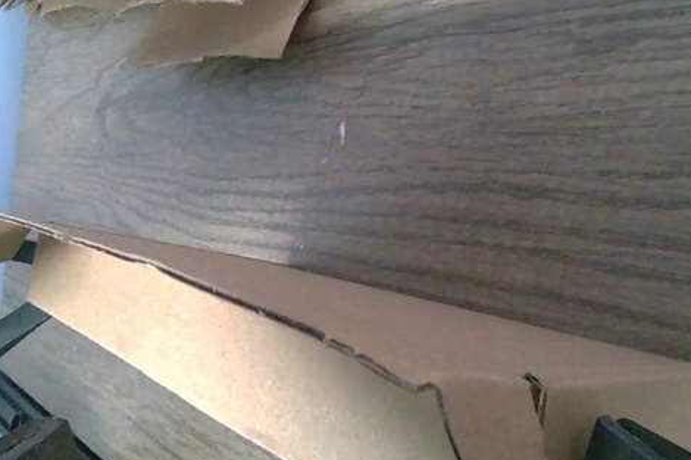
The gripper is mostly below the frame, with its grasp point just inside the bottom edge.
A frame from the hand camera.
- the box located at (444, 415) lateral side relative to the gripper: right
